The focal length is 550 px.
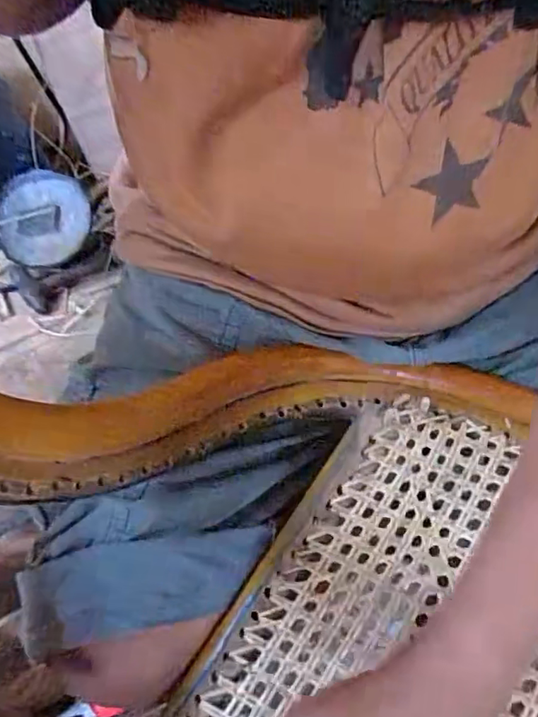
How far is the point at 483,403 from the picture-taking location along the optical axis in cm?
34.4

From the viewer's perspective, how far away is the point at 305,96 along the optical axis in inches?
10.70

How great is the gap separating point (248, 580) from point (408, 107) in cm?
26.5

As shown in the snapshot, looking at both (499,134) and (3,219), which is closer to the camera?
(499,134)

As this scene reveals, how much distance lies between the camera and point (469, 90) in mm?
255

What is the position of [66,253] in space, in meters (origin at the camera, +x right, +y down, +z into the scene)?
(-0.191, -0.094, 0.579)

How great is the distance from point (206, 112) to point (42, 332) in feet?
1.067

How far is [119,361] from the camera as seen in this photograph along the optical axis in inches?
14.26

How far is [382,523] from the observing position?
319 millimetres

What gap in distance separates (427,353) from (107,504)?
21.8 cm

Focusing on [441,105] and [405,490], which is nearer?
[441,105]

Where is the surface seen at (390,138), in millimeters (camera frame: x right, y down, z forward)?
(56, -98, 265)

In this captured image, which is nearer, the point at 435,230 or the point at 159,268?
the point at 435,230

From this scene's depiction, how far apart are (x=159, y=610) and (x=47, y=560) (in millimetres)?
71

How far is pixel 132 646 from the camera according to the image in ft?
0.954

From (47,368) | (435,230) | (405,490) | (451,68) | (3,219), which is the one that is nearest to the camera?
(451,68)

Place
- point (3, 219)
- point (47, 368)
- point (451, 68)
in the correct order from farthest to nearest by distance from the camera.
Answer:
point (3, 219) > point (47, 368) > point (451, 68)

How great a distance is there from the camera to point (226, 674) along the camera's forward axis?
0.299 m

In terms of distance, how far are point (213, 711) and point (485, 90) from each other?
1.121 ft

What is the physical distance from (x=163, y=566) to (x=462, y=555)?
0.173 meters

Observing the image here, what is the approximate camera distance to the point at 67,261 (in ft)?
1.894

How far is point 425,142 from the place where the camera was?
0.267m

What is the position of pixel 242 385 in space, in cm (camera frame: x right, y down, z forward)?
(-1.5, 1.8, 34.2)
